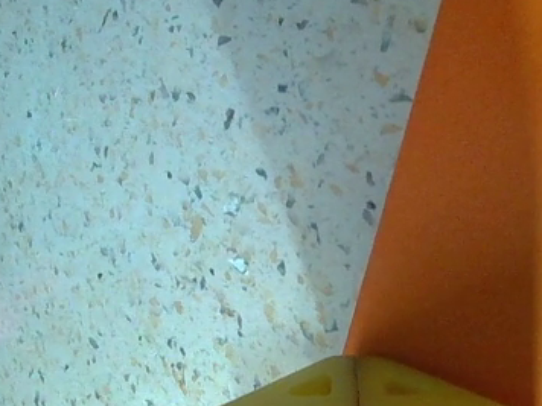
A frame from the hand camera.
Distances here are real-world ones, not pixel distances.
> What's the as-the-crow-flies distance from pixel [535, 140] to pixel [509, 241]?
roughly 0.5 in
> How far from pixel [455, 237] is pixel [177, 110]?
About 2.7 in, straight-line.
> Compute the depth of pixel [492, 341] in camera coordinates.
3.0 in, roughly.
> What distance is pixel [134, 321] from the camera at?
Estimated at 5.8 in.
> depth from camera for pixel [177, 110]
Close to 4.9 in.
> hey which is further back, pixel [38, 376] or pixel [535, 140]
Pixel [38, 376] is farther.
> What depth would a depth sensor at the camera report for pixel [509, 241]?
The depth is 2.8 in.
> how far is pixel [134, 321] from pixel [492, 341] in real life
Around 3.7 in, point to point.
